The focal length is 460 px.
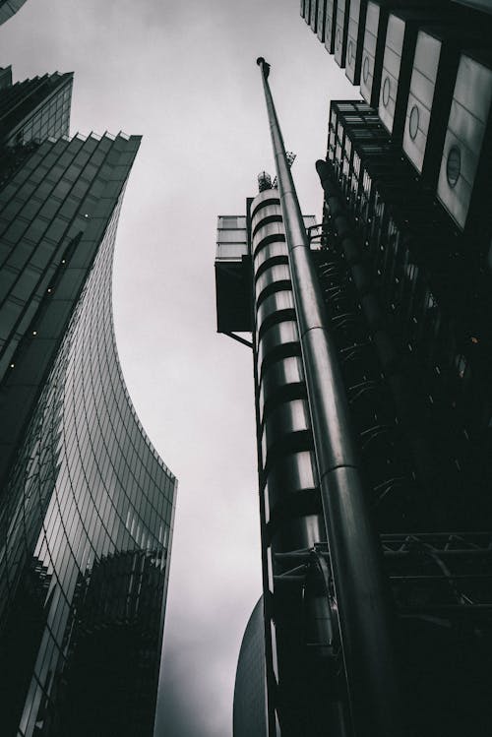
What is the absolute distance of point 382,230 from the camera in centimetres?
2623

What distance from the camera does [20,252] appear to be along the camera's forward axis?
32.8 m

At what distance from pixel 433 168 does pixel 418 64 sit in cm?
295

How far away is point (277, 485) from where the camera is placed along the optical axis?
72.2 ft

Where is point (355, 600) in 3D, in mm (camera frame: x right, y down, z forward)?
(910, 1925, 3820)

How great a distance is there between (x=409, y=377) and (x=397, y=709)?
20284 mm

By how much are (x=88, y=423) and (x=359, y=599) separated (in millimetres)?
50989

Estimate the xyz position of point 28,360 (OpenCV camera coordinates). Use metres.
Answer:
(-13.41, -0.48, 28.36)

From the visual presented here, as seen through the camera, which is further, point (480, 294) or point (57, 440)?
point (57, 440)

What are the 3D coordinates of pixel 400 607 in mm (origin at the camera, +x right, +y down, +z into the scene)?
(3148, 4857, 9359)

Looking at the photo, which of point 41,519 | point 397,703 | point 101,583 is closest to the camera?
point 397,703

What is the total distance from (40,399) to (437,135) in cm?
2529

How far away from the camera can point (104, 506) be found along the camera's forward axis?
178 feet

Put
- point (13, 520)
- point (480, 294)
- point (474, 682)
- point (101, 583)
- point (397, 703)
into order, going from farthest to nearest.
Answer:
point (101, 583) > point (13, 520) > point (480, 294) > point (474, 682) > point (397, 703)

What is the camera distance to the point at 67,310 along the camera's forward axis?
3216 cm

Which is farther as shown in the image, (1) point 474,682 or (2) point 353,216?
(2) point 353,216

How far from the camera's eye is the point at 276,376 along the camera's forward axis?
26.9 metres

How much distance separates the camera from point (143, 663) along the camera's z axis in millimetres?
56469

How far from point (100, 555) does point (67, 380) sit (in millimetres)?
21796

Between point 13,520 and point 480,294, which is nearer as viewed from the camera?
point 480,294

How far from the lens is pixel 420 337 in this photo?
2111 cm

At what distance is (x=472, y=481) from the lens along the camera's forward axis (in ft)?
53.6

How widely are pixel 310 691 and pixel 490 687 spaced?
709cm
